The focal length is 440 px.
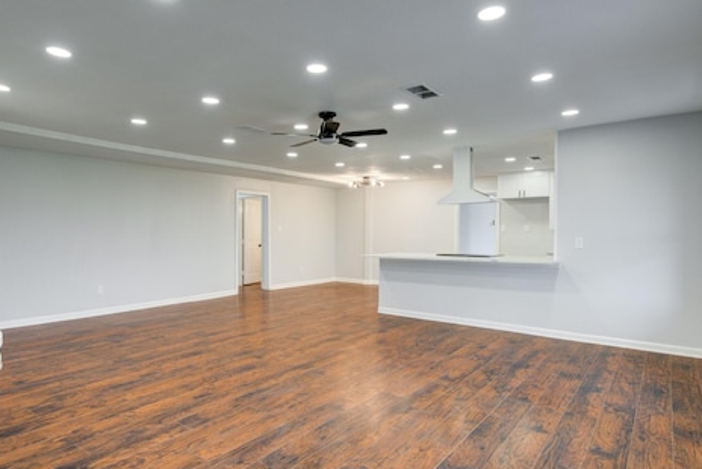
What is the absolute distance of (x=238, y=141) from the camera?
5.87 meters

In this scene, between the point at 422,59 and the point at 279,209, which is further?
the point at 279,209

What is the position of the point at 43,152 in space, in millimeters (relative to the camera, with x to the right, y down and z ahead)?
(-4388, -1171, 5977)

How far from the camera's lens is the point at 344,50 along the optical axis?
9.91 feet

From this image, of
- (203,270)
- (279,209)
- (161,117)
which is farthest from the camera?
(279,209)

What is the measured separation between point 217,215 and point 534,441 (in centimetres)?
704

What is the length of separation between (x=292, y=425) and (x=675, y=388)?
322 cm

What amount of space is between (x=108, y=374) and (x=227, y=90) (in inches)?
110

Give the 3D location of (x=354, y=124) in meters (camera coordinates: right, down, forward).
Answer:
(0.03, -1.27, 5.07)

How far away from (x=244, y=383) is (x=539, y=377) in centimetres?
260

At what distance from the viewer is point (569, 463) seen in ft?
8.24

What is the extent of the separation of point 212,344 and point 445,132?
3.77m

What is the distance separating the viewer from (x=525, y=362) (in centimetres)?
443

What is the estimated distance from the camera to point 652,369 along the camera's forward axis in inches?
169

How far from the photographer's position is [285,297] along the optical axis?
859 centimetres

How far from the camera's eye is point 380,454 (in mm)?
2547

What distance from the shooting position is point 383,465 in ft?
7.99

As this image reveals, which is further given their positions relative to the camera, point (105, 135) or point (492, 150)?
point (492, 150)

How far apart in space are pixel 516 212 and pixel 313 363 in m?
6.46

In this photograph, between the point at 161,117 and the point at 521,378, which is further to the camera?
the point at 161,117

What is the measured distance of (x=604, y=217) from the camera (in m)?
5.21

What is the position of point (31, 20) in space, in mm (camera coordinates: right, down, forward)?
(-1931, -1288, 2529)

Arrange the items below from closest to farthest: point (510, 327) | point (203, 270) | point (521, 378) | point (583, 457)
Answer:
point (583, 457), point (521, 378), point (510, 327), point (203, 270)
